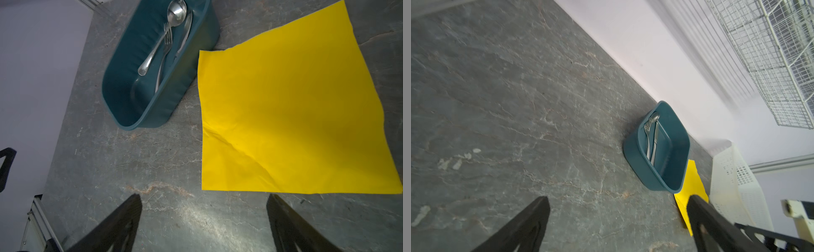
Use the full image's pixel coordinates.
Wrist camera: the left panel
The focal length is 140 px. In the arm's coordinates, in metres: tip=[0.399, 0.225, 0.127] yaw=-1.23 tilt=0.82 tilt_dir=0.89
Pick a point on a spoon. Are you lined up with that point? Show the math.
Spoon: pixel (176, 13)
Spot straight below the gripper: (242, 177)
Error right in the picture ≈ -0.112 m
Error up in the picture ≈ 0.292 m
Picture right, in the arm's axes = (cos(yaw), sin(yaw)) = (cos(-1.23), sin(-1.23)) = (0.334, -0.942)
Picture up, in the arm's axes = (-sin(yaw), cos(yaw)) = (0.942, 0.334)
Move = error right × picture right + error up × picture up = -0.112 × (0.334, -0.942) + 0.292 × (0.942, 0.334) = (0.238, 0.203) m
New position = tip + move = (0.399, 0.225) + (0.238, 0.203) = (0.637, 0.428) m
Distance to move = √(0.238² + 0.203²) = 0.313 m
Lined up (within 0.02 m)? 0.313 ≥ 0.02, so no
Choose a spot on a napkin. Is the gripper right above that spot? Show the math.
Napkin: pixel (294, 113)
Spot straight below the gripper: (242, 177)
Error right in the picture ≈ 0.068 m
Error up in the picture ≈ 0.072 m
Picture right, in the arm's axes = (cos(yaw), sin(yaw)) = (cos(-1.23), sin(-1.23)) = (0.334, -0.942)
Picture up, in the arm's axes = (-sin(yaw), cos(yaw)) = (0.942, 0.334)
Move = error right × picture right + error up × picture up = 0.068 × (0.334, -0.942) + 0.072 × (0.942, 0.334) = (0.091, -0.040) m
New position = tip + move = (0.399, 0.225) + (0.091, -0.040) = (0.490, 0.185) m
Distance to move = √(0.091² + (-0.040)²) = 0.099 m
Lined up (within 0.02 m)? 0.099 ≥ 0.02, so no
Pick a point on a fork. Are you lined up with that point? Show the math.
Fork: pixel (167, 43)
Spot straight below the gripper: (242, 177)
Error right in the picture ≈ -0.149 m
Error up in the picture ≈ 0.250 m
Picture right, in the arm's axes = (cos(yaw), sin(yaw)) = (cos(-1.23), sin(-1.23)) = (0.334, -0.942)
Picture up, in the arm's axes = (-sin(yaw), cos(yaw)) = (0.942, 0.334)
Move = error right × picture right + error up × picture up = -0.149 × (0.334, -0.942) + 0.250 × (0.942, 0.334) = (0.186, 0.224) m
New position = tip + move = (0.399, 0.225) + (0.186, 0.224) = (0.585, 0.449) m
Distance to move = √(0.186² + 0.224²) = 0.291 m
Lined up (within 0.02 m)? 0.291 ≥ 0.02, so no
